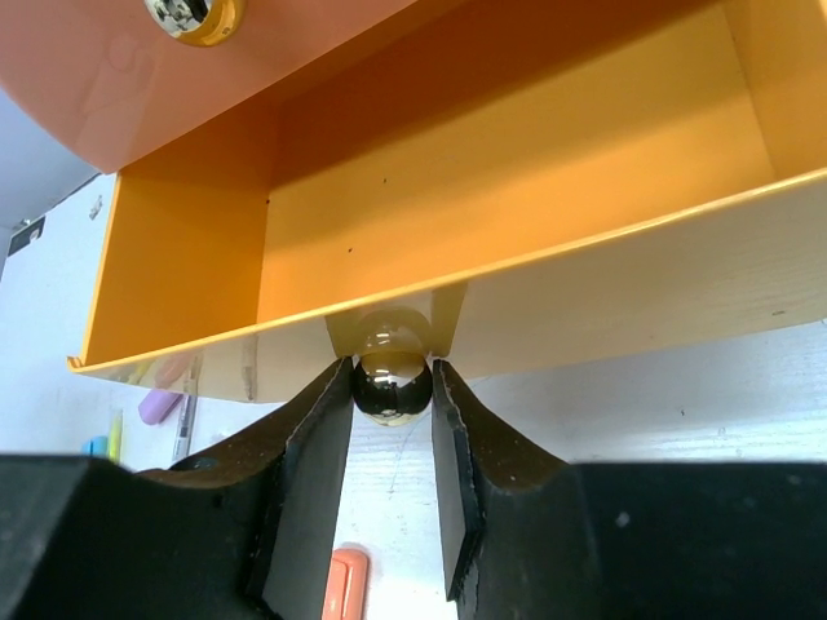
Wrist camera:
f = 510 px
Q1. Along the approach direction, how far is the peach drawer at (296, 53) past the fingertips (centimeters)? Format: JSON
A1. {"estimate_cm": 6.2}

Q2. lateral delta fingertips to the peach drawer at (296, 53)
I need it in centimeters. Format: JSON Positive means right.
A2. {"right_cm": -2.6}

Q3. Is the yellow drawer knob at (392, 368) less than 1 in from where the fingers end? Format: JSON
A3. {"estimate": true}

